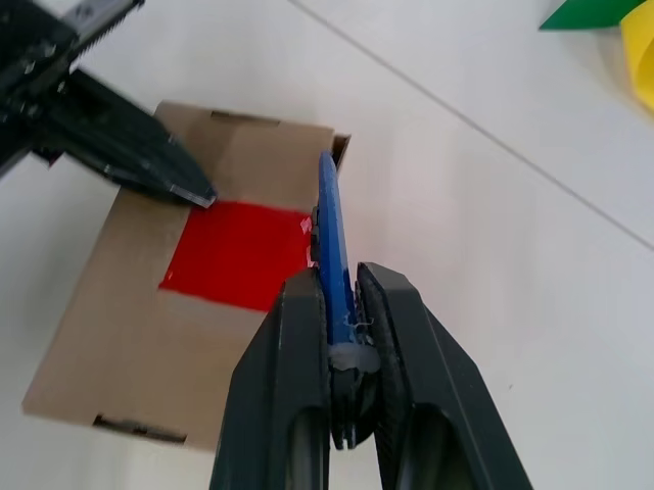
lens-to-slim blue cutter at (330,234) distance: 10 cm
lens-to-spot at (76,75) distance: 15 cm
lens-to-spot at (150,350) distance: 14 cm
lens-to-spot at (168,158) distance: 16 cm
lens-to-spot at (559,16) distance: 31 cm
lens-to-spot at (151,349) distance: 14 cm
the spot at (372,303) depth value: 8 cm
